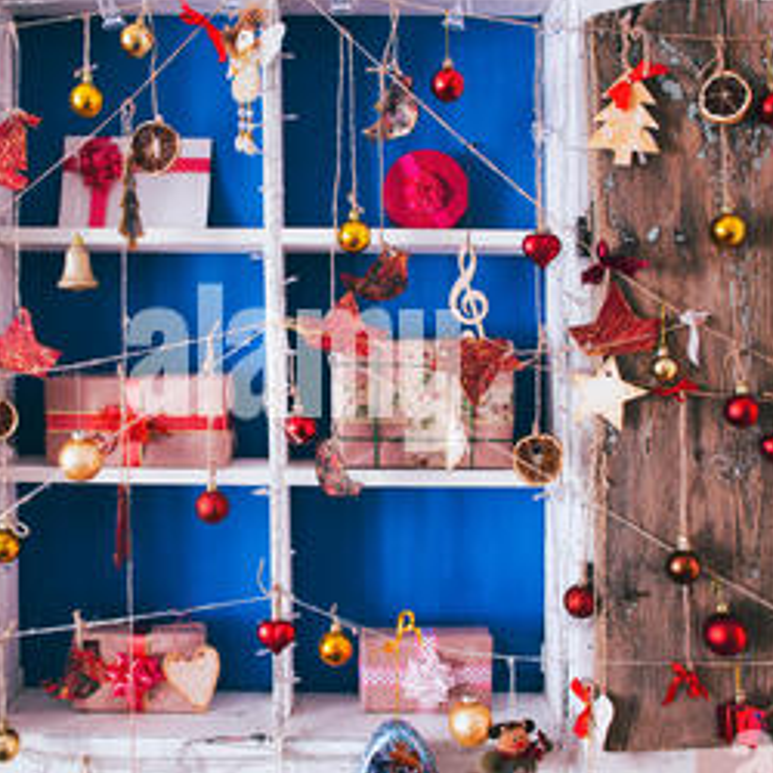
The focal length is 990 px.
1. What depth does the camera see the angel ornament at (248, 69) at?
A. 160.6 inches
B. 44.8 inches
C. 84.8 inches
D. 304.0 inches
B.
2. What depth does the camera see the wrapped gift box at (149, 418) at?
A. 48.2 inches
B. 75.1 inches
A.
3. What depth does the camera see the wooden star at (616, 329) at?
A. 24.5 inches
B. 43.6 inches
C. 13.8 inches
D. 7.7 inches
B.
